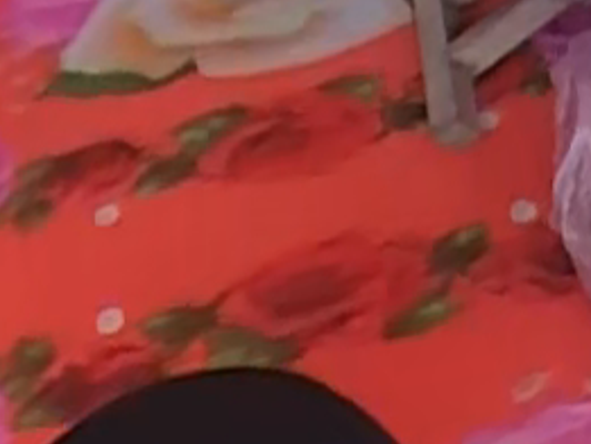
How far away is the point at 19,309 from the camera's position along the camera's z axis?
110.8 centimetres

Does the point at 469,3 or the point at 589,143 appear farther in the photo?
the point at 469,3

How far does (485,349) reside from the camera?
103.5 centimetres

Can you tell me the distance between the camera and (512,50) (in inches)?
50.44

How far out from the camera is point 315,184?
1.196 m

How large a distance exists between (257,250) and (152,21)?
0.369 metres

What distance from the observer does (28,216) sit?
4.090ft

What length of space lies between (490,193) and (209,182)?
228 millimetres

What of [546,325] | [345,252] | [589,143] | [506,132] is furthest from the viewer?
[506,132]

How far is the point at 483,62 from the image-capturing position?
4.250 feet

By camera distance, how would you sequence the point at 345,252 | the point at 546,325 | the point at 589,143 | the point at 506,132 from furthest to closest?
the point at 506,132
the point at 345,252
the point at 546,325
the point at 589,143

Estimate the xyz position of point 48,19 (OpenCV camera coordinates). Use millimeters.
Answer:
(-243, -201, 1530)

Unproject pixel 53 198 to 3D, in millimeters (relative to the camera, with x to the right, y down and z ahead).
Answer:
(-191, -19, 1239)

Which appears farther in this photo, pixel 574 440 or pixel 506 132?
pixel 506 132

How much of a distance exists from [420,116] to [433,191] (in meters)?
0.114

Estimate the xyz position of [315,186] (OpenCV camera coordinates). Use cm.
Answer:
(1.6, -2.7, 119.4)

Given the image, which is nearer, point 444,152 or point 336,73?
point 444,152

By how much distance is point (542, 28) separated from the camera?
1227 millimetres

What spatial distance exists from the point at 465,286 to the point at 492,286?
2.1 cm

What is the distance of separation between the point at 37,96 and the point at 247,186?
258 mm

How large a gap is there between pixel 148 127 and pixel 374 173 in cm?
25.0

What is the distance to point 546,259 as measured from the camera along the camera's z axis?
3.339 feet

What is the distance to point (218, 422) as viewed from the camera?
0.366 m
